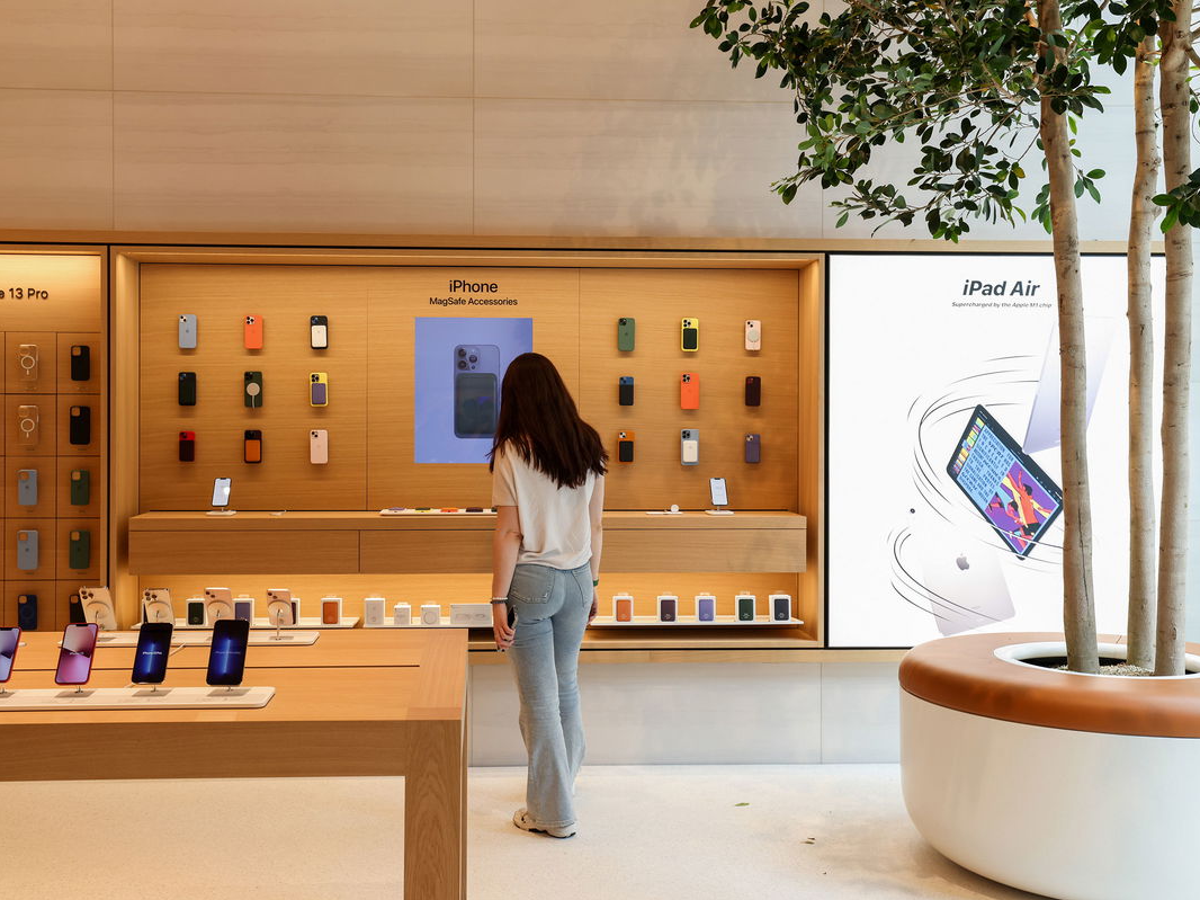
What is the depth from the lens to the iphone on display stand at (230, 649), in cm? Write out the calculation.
Edge pixels: (233, 619), (223, 686)
Real span across the view ≈ 14.7 cm
Span in pixels = √((233 - 223)² + (686 - 619)²) = 68 px
Focal length ≈ 1040 px
Distance = focal length × real span / span in pixels = 1040 × 14.7 / 68 = 224.8 cm
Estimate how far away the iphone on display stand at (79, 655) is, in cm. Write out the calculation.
Edge pixels: (82, 623), (70, 686)
Real span across the view ≈ 13.5 cm
Span in pixels = √((82 - 70)² + (686 - 623)²) = 64 px
Distance = focal length × real span / span in pixels = 1040 × 13.5 / 64 = 219.4 cm
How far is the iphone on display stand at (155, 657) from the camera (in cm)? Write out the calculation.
Edge pixels: (157, 622), (147, 685)
Real span across the view ≈ 13.5 cm
Span in pixels = √((157 - 147)² + (685 - 622)²) = 64 px
Distance = focal length × real span / span in pixels = 1040 × 13.5 / 64 = 219.4 cm
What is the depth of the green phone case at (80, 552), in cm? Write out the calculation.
Edge pixels: (80, 529), (79, 570)
Real span across the view ≈ 17.5 cm
Span in pixels = √((80 - 79)² + (570 - 529)²) = 41 px
Distance = focal length × real span / span in pixels = 1040 × 17.5 / 41 = 443.9 cm
